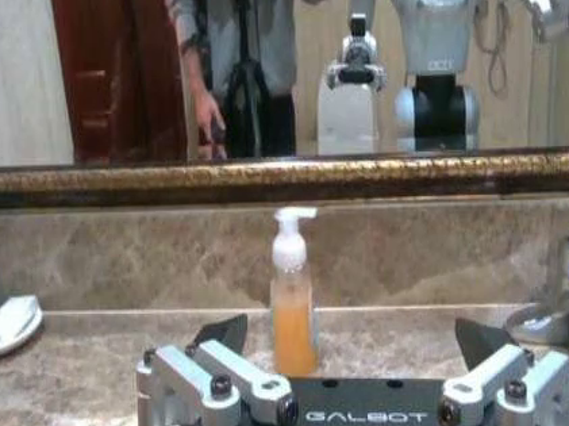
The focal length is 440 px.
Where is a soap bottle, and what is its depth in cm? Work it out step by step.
Position in the image: (295, 353)
Endpoints: (270, 292), (311, 292)
Span in the image = 311 − 270 = 41 px
Physical span ≈ 4.0 cm
Depth = focal length × physical span ÷ span in the image = 440 × 4.0 ÷ 41 = 42.9 cm
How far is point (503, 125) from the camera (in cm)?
223.4
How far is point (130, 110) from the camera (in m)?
1.560
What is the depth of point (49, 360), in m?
0.474
